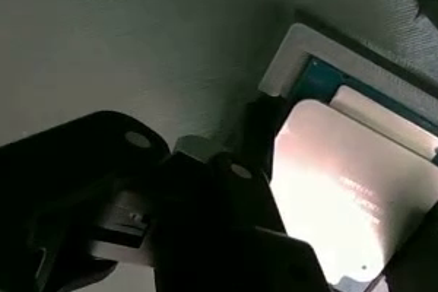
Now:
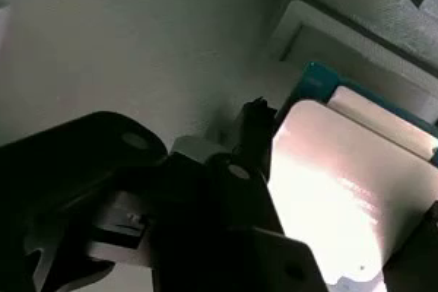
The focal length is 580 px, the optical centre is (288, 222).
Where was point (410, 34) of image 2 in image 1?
[430, 60]
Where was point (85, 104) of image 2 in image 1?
hidden
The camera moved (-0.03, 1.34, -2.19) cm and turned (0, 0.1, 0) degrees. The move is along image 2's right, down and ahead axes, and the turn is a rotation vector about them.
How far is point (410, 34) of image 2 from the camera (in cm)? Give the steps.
Match in image 1: (430, 60)
Lens distortion: small
Without the rotation = (430, 60) rotated by (0, -0.1, 0) degrees = (429, 60)
Disparity in y = 60 - 34 = 26 px
Pixels from centre = 60 - 222 = -162 px
Depth = (focal length · move down - pixels from centre · move ahead) / disparity = (580 · 1.34 - (-162) · (-2.19)) / 26 = (777.2 - 354.78) / 26 = 422.42 / 26 = 16.2 cm
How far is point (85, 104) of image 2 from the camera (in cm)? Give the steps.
Match in image 1: hidden, so can't triangulate
Depth by eye ≈ 17.3 cm
